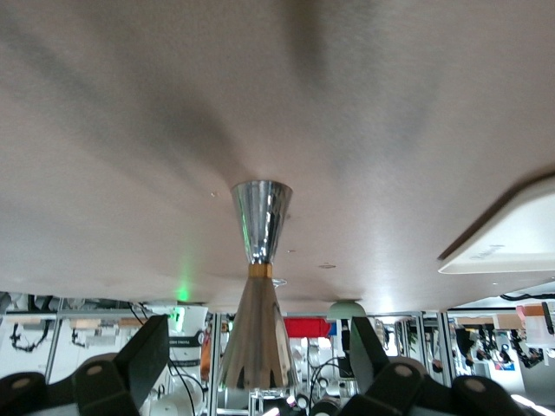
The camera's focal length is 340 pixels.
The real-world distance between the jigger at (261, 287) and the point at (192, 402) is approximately 108.4 cm.
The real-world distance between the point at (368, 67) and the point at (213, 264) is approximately 39.9 cm.
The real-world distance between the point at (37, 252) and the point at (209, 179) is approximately 32.5 cm.
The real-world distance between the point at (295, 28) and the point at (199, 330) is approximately 122.2 cm.
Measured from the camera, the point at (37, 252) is 40.2 cm away.
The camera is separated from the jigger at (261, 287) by 19.6 cm.
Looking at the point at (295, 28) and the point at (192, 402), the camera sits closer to the point at (295, 28).
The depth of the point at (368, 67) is 11.7 cm.
